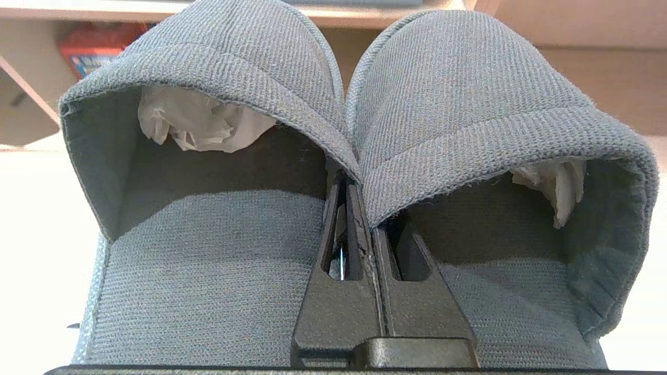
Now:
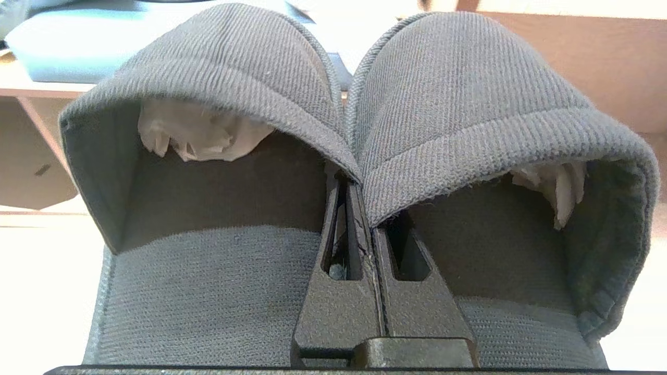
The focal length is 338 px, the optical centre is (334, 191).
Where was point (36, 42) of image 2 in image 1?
out of view
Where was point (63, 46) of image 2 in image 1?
out of view
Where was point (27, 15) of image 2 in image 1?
out of view
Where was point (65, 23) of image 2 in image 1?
out of view
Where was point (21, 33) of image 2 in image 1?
out of view
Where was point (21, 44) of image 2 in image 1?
out of view
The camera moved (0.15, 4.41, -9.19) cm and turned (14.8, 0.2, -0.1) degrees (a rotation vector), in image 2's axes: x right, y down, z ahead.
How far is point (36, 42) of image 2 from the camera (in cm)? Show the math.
Match in image 1: out of view, so can't triangulate
Depth ≈ 57.9 cm
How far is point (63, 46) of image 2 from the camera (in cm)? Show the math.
Match in image 1: out of view, so can't triangulate
Depth ≈ 58.3 cm
